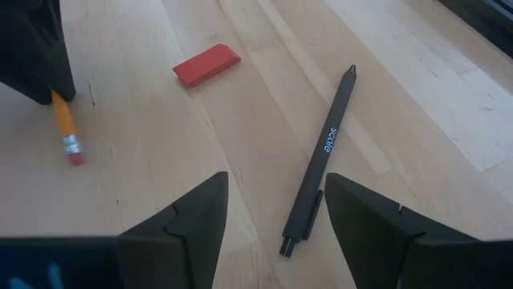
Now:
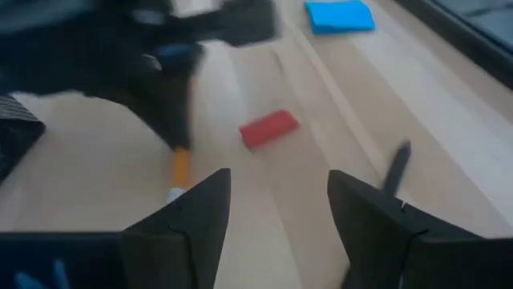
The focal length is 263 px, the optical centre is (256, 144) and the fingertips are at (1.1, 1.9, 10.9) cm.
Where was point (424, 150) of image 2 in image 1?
[369, 74]
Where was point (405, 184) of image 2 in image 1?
[353, 108]
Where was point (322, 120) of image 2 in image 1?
[265, 52]
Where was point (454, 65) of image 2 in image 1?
out of view
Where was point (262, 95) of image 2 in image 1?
[197, 30]
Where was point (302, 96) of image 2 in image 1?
[241, 28]
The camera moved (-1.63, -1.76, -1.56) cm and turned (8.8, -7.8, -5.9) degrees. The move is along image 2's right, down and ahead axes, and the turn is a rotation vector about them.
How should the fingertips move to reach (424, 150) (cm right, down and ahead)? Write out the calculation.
Same point in image 1: (369, 74)
Lens distortion: small
Corrected for the turn = (369, 74) rotated by (-8.8, 7.8, 5.9) degrees = (416, 127)
Disparity in y = 127 − 150 = -23 px
Pixels from centre = 127 − 144 = -17 px
Depth = (focal length × move down − pixels from centre × move ahead) ÷ disparity = (263 × (-1.76) − (-17) × (-1.56)) ÷ (-23) = (-462.88 − 26.52) ÷ (-23) = -489.4 ÷ (-23) = 21.3 cm
Right of the camera ≈ 13.8 cm
Down from the camera ≈ 0.5 cm
Offset = (right, down, depth) − fingertips = (13.8, 0.5, 21.3) − (1.1, 1.9, 10.9) = (12.7, -1.4, 10.4) cm
Between the fingers? no
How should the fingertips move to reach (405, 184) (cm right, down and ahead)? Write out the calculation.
Same point in image 1: (353, 108)
Lens distortion: small
Corrected for the turn = (353, 108) rotated by (-8.8, 7.8, 5.9) degrees = (397, 160)
Disparity in y = 160 − 184 = -24 px
Pixels from centre = 160 − 144 = 16 px
Depth = (focal length × move down − pixels from centre × move ahead) ÷ disparity = (263 × (-1.76) − 16 × (-1.56)) ÷ (-24) = (-462.88 − (-24.96)) ÷ (-24) = -437.92 ÷ (-24) = 18.2 cm
Right of the camera ≈ 10.5 cm
Down from the camera ≈ 2.8 cm
Offset = (right, down, depth) − fingertips = (10.5, 2.8, 18.2) − (1.1, 1.9, 10.9) = (9.4, 0.9, 7.3) cm
Between the fingers? no
